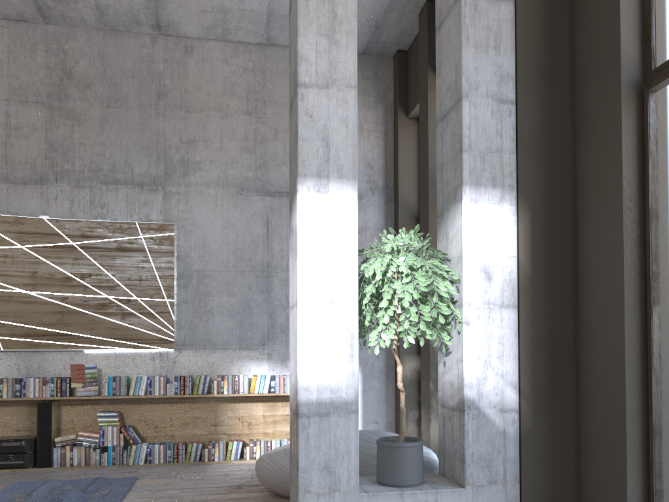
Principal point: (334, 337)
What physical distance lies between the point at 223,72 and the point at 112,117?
4.73 ft

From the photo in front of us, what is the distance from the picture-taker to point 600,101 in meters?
3.82

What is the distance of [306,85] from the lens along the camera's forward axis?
377 centimetres

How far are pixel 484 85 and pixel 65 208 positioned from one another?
498 centimetres

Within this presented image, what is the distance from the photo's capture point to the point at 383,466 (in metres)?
4.00

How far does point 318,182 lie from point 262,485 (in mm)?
3088

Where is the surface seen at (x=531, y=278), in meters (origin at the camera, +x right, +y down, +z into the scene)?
(1.39, -0.42, 4.03)

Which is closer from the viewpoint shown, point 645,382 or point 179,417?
point 645,382

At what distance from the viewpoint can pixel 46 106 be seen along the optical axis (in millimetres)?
6667

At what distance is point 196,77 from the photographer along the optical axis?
699 centimetres

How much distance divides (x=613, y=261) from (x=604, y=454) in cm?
127

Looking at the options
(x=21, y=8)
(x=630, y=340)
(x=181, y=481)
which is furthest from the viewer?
(x=21, y=8)

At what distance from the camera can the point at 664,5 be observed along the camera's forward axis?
3.53 metres

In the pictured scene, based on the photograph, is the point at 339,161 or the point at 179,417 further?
the point at 179,417

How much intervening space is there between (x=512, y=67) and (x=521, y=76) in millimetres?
84

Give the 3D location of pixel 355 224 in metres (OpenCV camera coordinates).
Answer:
(0.14, -0.75, 3.81)

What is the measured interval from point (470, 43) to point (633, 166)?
140 cm

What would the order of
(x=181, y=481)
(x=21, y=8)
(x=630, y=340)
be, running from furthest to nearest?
1. (x=21, y=8)
2. (x=181, y=481)
3. (x=630, y=340)

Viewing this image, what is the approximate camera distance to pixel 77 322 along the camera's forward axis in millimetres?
6602

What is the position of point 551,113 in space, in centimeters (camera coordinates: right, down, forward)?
(154, -160, 408)

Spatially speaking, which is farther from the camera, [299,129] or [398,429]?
[398,429]

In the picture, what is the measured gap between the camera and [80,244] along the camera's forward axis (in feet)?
21.9

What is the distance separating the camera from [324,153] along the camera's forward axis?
149 inches
